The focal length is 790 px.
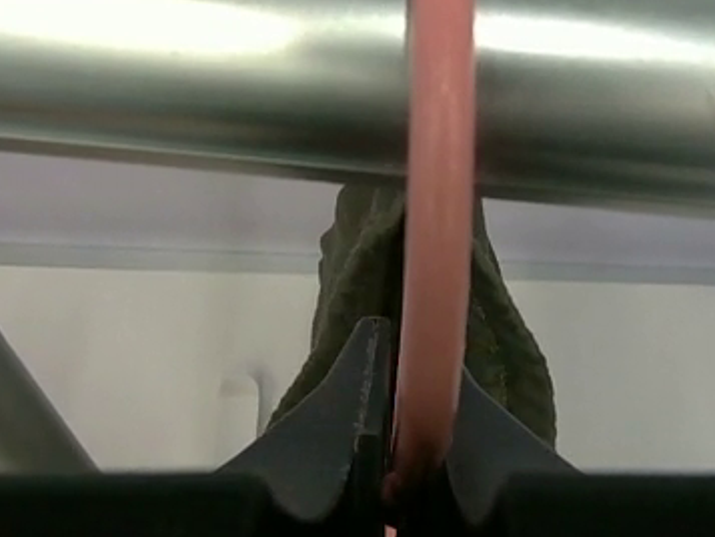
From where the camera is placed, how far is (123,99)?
70 mm

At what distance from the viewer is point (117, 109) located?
0.071 m

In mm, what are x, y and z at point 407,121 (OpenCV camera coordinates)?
(5, -14, 71)

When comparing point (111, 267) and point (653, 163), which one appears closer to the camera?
point (653, 163)

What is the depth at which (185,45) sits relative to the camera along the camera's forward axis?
68mm

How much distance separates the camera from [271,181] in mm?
588

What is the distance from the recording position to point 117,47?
0.068 m

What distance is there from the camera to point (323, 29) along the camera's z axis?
0.226ft

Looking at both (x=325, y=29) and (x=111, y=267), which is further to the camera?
(x=111, y=267)

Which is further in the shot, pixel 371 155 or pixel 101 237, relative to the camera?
pixel 101 237

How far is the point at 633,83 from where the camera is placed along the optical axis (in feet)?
0.222

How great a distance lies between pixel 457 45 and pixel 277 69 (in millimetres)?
16

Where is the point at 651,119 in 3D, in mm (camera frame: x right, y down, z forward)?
(26, -13, 68)

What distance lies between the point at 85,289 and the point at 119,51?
61.1 centimetres

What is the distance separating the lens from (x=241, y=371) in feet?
1.917

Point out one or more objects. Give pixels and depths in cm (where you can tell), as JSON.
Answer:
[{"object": "metal rail", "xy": [161, 39], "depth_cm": 6.8}, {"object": "pink hanger", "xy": [437, 149]}]

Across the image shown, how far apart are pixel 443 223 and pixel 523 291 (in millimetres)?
584
